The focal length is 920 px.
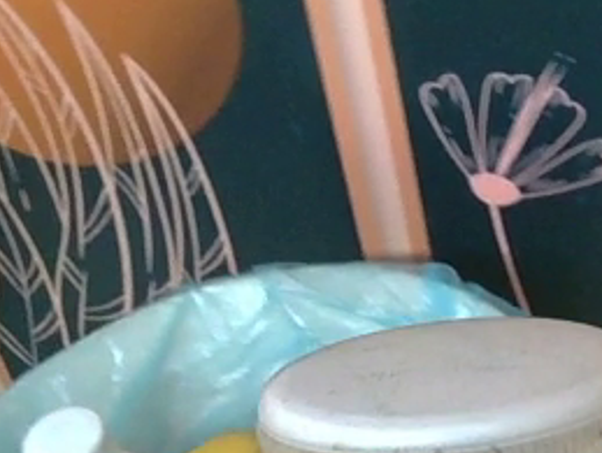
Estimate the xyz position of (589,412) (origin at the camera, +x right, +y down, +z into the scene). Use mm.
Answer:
(24, 16, 75)

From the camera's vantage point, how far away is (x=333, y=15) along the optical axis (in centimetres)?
50.3

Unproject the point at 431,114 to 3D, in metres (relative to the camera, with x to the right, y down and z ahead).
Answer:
(0.074, -0.064, 0.517)

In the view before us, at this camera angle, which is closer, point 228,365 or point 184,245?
point 228,365

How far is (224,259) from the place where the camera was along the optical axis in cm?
62.4

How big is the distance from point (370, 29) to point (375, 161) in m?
0.084

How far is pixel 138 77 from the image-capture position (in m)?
0.566

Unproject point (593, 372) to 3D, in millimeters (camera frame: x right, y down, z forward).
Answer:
(26, 13, 80)

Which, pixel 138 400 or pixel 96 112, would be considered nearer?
pixel 138 400

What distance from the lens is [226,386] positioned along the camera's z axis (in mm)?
481

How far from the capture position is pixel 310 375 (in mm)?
92

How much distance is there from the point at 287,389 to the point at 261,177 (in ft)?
1.618

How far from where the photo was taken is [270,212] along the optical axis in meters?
0.592

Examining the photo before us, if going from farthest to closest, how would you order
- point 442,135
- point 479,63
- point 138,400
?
1. point 442,135
2. point 479,63
3. point 138,400

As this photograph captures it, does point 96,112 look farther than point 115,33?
Yes

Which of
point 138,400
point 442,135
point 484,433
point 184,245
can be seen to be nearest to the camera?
point 484,433

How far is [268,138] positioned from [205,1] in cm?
8.9

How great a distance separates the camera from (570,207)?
522mm

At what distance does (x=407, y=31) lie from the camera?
0.494 metres

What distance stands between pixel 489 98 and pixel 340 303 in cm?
14.6

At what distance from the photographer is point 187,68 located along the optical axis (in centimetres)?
55.2

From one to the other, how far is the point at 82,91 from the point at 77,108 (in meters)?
0.013

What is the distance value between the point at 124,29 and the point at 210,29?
0.054 m
